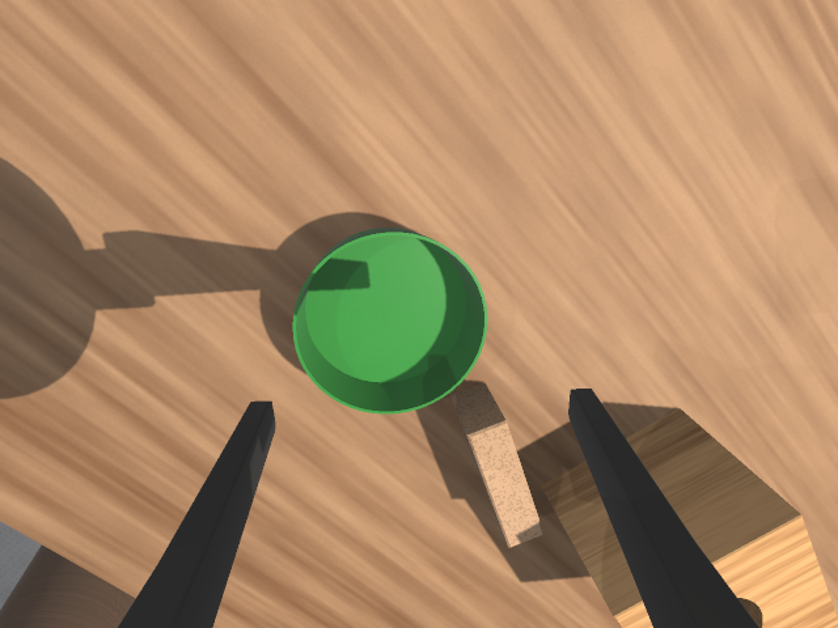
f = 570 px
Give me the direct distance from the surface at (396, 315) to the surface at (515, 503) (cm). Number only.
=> 8.1
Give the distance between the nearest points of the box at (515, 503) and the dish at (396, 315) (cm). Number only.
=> 1.2
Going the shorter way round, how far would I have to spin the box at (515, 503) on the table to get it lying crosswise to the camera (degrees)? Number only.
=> 71
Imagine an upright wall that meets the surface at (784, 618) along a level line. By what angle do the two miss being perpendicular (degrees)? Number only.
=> 0
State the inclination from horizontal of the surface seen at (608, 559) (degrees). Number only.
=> 90
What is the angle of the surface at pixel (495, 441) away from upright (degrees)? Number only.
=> 90
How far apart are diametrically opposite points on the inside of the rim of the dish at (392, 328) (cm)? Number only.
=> 6.2
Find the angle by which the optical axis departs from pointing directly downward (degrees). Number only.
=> 22
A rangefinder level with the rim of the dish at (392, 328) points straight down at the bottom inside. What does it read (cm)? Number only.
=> 1.7
